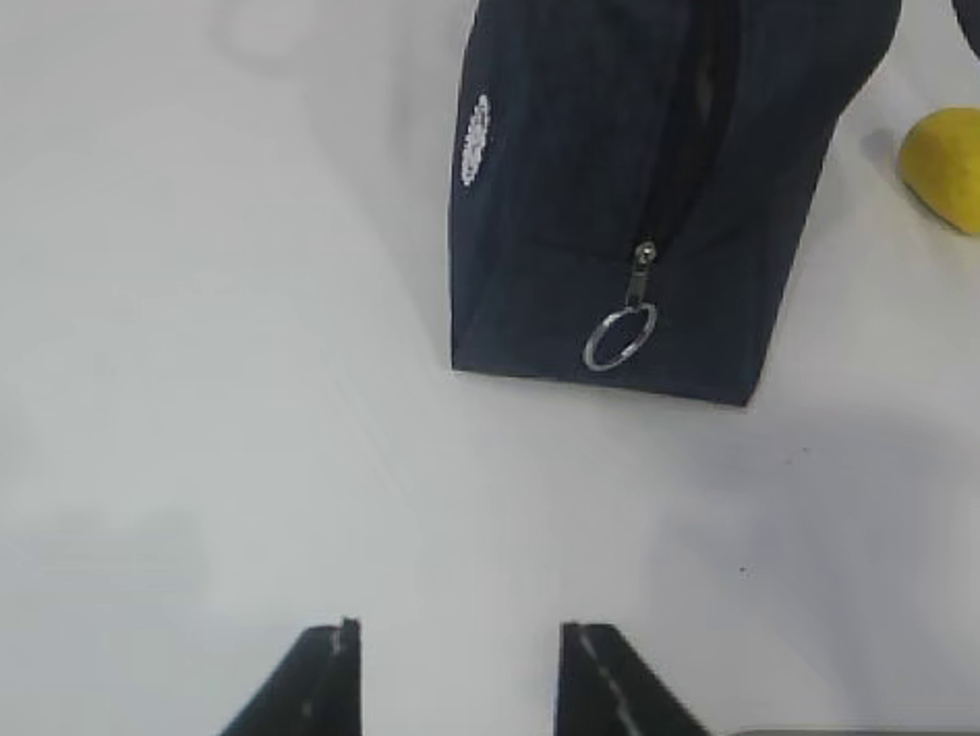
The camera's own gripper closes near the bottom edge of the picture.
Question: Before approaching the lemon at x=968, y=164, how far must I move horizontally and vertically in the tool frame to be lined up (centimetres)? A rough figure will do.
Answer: right by 20 centimetres; up by 3 centimetres

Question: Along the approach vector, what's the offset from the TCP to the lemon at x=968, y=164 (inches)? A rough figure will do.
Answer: 12 inches

